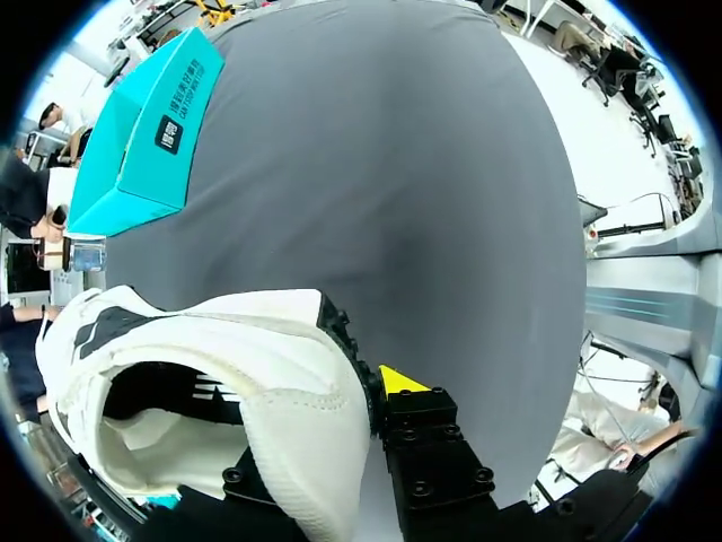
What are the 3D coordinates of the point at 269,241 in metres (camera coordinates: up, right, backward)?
(0.045, -0.115, -0.288)

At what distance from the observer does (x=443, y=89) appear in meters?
0.271

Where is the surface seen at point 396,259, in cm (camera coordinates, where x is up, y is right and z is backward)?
(2.1, 4.4, -28.0)

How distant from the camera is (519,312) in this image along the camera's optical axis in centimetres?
27.3

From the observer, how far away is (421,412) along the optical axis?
7.2 cm

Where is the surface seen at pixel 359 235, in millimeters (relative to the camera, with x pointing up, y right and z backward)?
(49, 0, -282)

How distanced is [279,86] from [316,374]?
42.3 centimetres

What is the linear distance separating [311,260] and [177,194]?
0.814 feet

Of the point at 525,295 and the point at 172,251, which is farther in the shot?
the point at 172,251

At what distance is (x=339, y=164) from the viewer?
0.925 feet

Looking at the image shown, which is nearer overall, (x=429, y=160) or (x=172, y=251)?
(x=429, y=160)

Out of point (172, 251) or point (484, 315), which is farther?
point (172, 251)

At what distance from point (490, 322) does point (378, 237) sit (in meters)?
0.183

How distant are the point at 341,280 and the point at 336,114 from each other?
0.235 m

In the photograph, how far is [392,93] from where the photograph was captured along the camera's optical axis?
0.276m

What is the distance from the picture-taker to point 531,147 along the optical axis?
0.265 meters

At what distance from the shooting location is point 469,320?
27.7 centimetres

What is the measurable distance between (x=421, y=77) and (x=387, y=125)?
12.9 centimetres

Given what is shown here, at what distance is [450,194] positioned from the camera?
27.5cm

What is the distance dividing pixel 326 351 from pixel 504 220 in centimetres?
29.8

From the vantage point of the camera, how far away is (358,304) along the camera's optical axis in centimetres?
28.4
